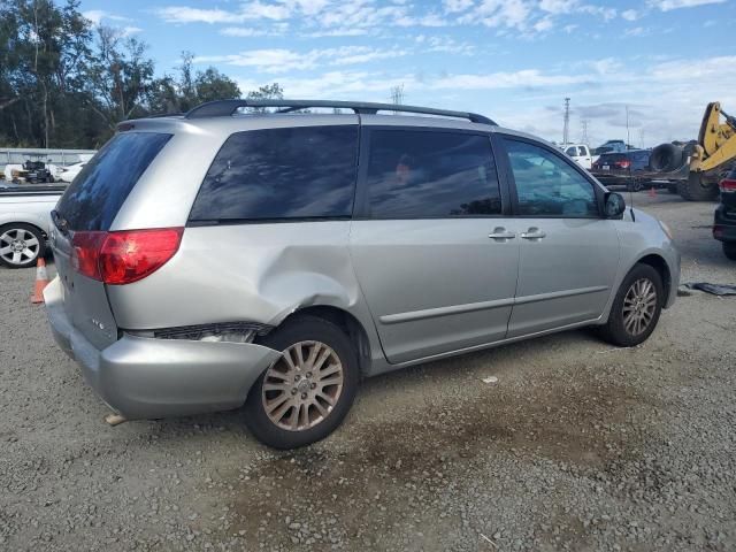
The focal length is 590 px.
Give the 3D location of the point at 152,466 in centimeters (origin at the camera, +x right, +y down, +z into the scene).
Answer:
(-114, 100, 309)

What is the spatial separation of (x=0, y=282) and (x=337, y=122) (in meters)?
5.93

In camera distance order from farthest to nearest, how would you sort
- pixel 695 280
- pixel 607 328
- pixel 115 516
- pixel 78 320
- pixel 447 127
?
1. pixel 695 280
2. pixel 607 328
3. pixel 447 127
4. pixel 78 320
5. pixel 115 516

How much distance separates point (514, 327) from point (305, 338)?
1701 millimetres

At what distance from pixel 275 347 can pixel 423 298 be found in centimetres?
100

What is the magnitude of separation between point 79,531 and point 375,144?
247cm

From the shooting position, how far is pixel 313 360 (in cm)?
321

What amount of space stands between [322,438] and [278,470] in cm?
37

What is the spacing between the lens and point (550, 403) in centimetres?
388

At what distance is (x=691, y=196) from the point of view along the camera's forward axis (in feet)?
59.0

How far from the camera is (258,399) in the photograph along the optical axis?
308 cm

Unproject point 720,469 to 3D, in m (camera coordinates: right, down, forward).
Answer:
(1.84, 1.01, 3.06)

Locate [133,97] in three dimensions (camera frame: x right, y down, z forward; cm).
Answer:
(-2631, -2011, 6581)

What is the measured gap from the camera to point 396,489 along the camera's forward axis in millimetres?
2902

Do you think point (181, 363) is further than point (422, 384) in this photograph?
No

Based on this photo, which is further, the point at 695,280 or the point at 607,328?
the point at 695,280

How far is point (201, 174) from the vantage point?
9.41 ft

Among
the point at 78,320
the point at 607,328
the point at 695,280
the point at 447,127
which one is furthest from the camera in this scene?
the point at 695,280

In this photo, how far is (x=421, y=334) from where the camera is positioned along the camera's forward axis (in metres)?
3.63

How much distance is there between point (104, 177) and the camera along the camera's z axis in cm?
312

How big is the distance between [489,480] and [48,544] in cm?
203

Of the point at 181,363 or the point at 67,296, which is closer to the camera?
the point at 181,363

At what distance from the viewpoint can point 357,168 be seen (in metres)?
3.37
